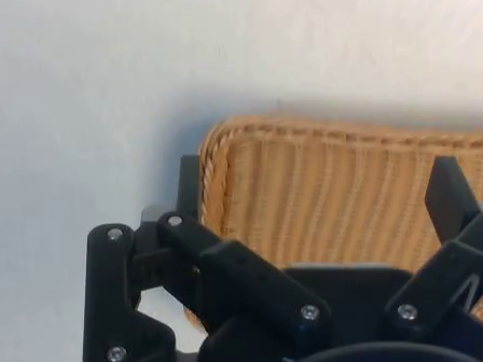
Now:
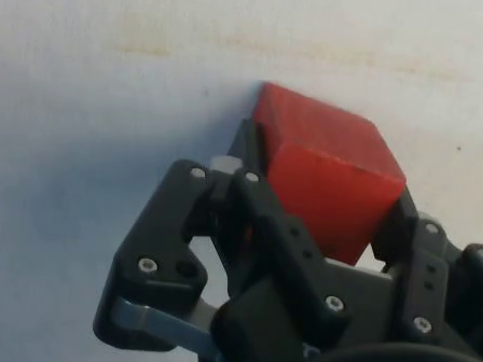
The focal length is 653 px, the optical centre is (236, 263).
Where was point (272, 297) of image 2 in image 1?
moved
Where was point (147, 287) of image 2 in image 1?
moved
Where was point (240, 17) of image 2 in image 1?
out of view
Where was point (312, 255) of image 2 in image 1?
moved
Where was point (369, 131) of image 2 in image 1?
out of view
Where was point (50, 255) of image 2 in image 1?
out of view
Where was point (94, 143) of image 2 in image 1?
out of view
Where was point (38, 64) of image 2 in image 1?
out of view
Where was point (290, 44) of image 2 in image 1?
out of view
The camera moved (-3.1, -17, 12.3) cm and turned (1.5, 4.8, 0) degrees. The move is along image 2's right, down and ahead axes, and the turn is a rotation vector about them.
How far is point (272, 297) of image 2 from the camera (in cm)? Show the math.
Same point in image 1: it moved, so can't triangulate
Depth ≈ 15.1 cm
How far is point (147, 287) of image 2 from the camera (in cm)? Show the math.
Same point in image 1: it moved, so can't triangulate
Depth ≈ 14.6 cm
